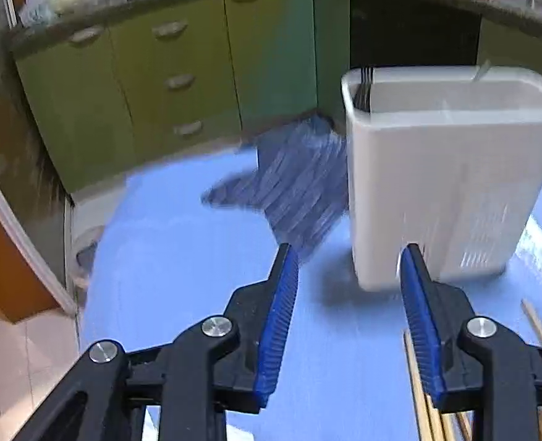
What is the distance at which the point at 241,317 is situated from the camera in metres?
0.092

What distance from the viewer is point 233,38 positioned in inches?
56.74

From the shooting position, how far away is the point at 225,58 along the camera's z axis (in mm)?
1485

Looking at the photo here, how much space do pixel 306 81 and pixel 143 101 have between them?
773mm

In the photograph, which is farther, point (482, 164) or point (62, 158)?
point (62, 158)

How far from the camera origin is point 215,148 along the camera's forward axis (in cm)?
177.0

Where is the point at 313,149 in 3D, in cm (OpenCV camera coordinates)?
(5.3, -8.8, 46.6)

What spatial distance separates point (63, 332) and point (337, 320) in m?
1.206

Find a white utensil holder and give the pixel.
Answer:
[450, 185]

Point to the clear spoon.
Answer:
[481,73]

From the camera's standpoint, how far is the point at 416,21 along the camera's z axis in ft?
3.182

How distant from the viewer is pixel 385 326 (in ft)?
0.926

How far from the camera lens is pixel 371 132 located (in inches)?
8.00

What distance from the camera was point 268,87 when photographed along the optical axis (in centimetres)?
166.5

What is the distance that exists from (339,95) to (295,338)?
1503 millimetres

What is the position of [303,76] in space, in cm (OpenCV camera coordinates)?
(13.9, -67.4, 169.6)

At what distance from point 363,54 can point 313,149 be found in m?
1.040

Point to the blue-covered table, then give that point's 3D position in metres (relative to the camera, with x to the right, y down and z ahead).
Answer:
(203,247), at (-0.067, 0.027, 0.375)

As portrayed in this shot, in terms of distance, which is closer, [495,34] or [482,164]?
[482,164]

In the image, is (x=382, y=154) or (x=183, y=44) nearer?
(x=382, y=154)
